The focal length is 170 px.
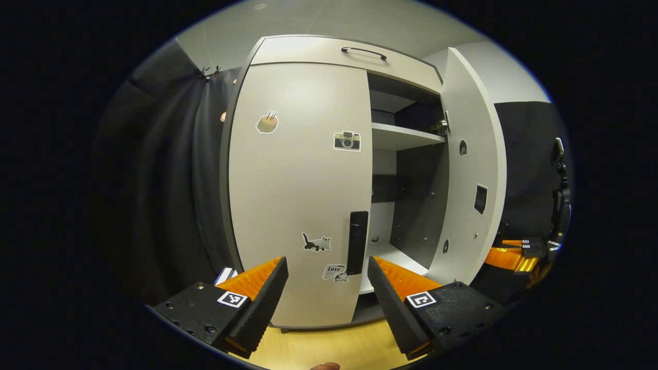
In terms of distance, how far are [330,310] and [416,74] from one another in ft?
2.432

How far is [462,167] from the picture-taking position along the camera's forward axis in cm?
29.2

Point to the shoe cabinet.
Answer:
(354, 51)

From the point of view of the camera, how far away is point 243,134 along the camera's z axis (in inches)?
9.11

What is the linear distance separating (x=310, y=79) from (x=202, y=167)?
59.1 centimetres

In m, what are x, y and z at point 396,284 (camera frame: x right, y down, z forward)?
(0.047, 0.076, 0.088)

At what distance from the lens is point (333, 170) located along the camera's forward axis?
0.268m

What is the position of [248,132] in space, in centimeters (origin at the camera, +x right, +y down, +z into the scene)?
(-13.1, -10.3, 23.3)

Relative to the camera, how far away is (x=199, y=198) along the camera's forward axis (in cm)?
54.2

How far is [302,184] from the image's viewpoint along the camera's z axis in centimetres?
26.1

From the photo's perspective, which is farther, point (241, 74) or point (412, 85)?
point (412, 85)

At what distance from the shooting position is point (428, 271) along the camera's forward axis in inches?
14.53

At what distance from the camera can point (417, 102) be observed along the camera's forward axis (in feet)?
1.353

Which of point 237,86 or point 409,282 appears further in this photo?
point 237,86

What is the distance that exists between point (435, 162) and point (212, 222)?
86.5 cm

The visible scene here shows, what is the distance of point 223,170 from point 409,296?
0.286m

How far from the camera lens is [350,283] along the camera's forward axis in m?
0.307

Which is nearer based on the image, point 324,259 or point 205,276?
point 324,259
